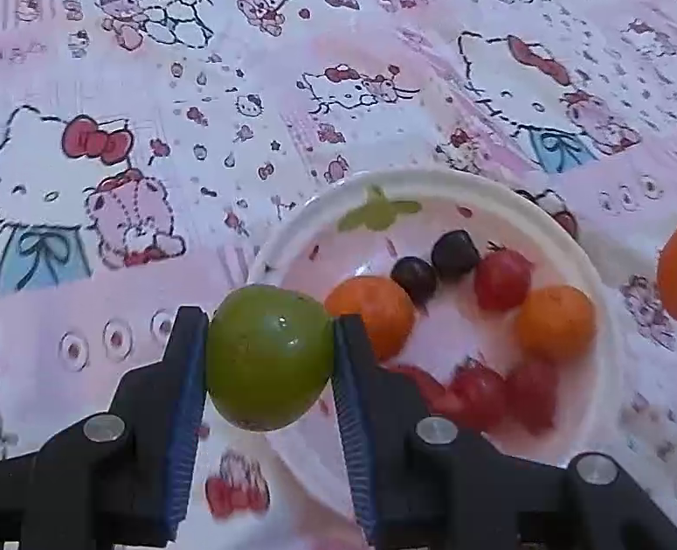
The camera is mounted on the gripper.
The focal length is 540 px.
| more distant: the spot at [633, 3] or the spot at [356, 164] | spot at [633, 3] |
| farther from camera (the spot at [270, 323] vs the spot at [617, 449]) | spot at [617, 449] |
| d(the spot at [655, 219], the spot at [0, 62]) (centimeters) | 45.2 |
